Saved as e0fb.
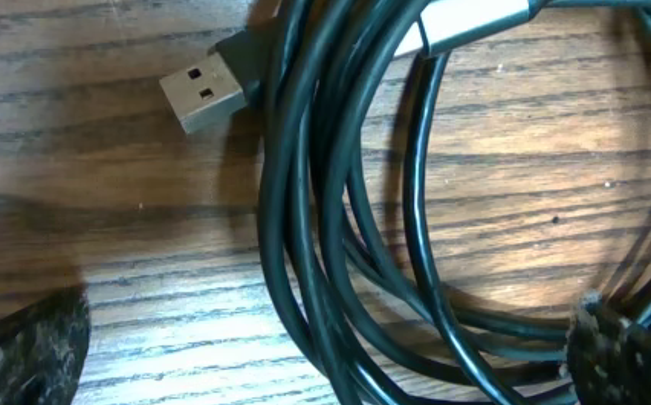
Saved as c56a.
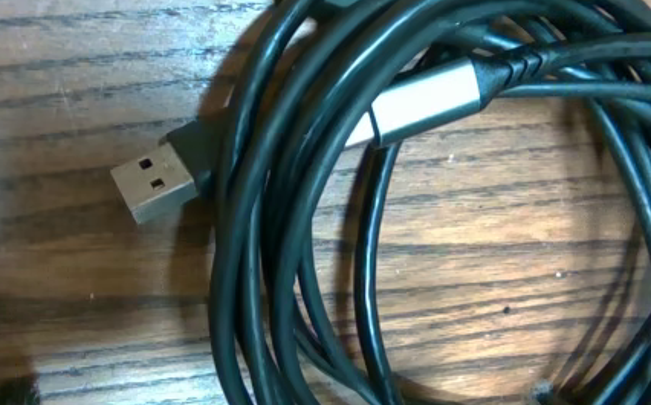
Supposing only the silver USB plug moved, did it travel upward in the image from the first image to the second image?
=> no
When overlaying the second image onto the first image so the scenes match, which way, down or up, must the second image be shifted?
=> up
